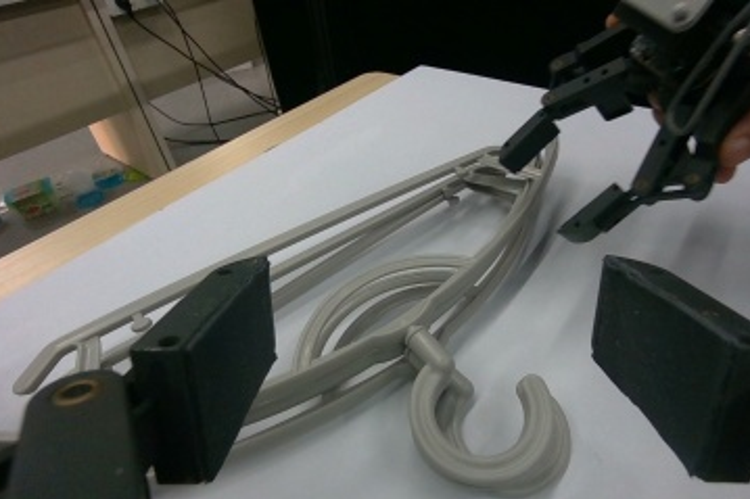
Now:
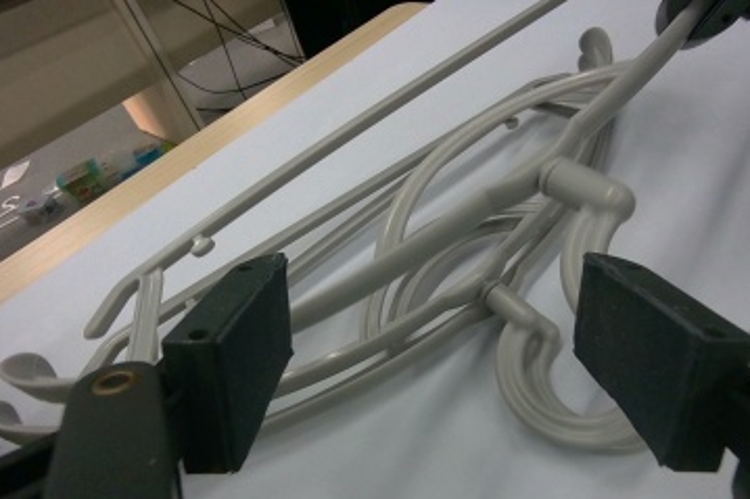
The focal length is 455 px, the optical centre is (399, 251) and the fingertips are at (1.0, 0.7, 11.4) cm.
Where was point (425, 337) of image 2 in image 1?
[357, 385]
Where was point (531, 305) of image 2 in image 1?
[451, 360]
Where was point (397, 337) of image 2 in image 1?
[333, 385]
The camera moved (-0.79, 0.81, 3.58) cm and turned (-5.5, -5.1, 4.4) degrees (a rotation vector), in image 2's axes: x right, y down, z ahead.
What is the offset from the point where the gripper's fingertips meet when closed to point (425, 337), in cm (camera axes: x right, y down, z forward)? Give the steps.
Same point in image 1: (357, 385)
Lens distortion: small
Without the rotation = (357, 385) rotated by (5.5, 5.1, -4.4) degrees = (407, 340)
Parallax in x = 407 - 425 = -18 px
Pixels from centre = 407 - 399 = 8 px
Depth = (focal length * move right - pixels from centre * move ahead) / parallax = (455 * (-0.79) - 8 * 3.58) / (-18) = (-359.45 - 28.64) / (-18) = -388.09 / (-18) = 21.6 cm
Right of the camera = (x - centre x) * depth / focal length = (425 - 399) * 21.6 / 455 = 1.2 cm
Down from the camera = (y - centre y) * depth / focal length = (337 - 251) * 21.6 / 455 = 4.1 cm
From the fingertips = (right, down, depth) - fingertips = (1.2, 4.1, 21.6) - (1.0, 0.7, 11.4) = (0.2, 3.4, 10.2) cm
Between the fingers? no
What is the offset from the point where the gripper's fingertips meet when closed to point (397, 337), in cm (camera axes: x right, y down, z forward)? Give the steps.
Same point in image 1: (333, 385)
Lens distortion: small
Without the rotation = (333, 385) rotated by (5.5, 5.1, -4.4) degrees = (383, 341)
Parallax in x = 383 - 397 = -14 px
Pixels from centre = 383 - 399 = -16 px
Depth = (focal length * move right - pixels from centre * move ahead) / parallax = (455 * (-0.79) - (-16) * 3.58) / (-14) = (-359.45 - (-57.28)) / (-14) = -302.17 / (-14) = 21.6 cm
Right of the camera = (x - centre x) * depth / focal length = (397 - 399) * 21.6 / 455 = -0.1 cm
Down from the camera = (y - centre y) * depth / focal length = (337 - 251) * 21.6 / 455 = 4.1 cm
From the fingertips = (right, down, depth) - fingertips = (-0.1, 4.1, 21.6) - (1.0, 0.7, 11.4) = (-1.1, 3.4, 10.2) cm
Between the fingers? no
